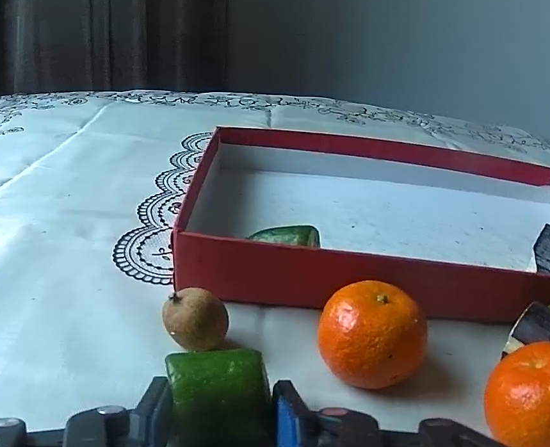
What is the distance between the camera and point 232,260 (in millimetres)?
211

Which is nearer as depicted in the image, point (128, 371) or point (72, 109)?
point (128, 371)

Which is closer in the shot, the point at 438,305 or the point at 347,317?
the point at 347,317

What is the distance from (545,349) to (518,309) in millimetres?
68

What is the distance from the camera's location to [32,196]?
0.312m

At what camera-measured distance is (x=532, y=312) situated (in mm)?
186

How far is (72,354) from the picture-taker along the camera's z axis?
17.8 cm

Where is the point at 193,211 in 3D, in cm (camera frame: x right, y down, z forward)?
(-4.5, -0.7, 26.3)

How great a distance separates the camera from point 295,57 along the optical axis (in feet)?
4.254

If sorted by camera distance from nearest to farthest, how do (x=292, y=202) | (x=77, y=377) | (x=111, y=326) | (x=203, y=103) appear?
(x=77, y=377)
(x=111, y=326)
(x=292, y=202)
(x=203, y=103)

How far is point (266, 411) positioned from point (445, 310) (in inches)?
4.72

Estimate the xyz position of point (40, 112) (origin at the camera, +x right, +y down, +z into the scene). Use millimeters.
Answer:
(-285, -145, 531)

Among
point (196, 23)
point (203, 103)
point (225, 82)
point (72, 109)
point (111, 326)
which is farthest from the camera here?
point (225, 82)

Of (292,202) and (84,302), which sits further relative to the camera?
(292,202)

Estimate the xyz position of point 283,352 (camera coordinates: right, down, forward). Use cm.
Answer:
(0.4, 5.4, 19.5)

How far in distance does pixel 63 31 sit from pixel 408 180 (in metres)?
0.744

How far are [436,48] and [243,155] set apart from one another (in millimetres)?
1004

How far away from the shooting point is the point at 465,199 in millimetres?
374

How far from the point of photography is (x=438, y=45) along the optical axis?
1.161 meters

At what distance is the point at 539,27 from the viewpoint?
1037mm

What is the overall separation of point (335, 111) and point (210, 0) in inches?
34.05

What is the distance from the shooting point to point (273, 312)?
8.63 inches

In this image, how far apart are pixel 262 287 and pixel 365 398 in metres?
0.071
